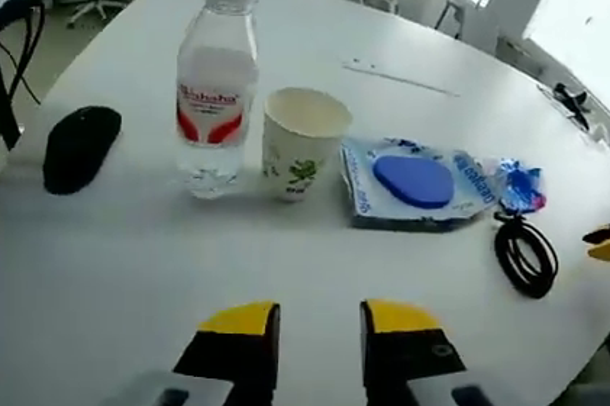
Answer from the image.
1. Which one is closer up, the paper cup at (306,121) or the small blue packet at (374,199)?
the paper cup
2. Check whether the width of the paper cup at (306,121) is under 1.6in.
no
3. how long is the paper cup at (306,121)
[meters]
0.094m
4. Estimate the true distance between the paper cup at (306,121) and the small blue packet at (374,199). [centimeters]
10.2cm
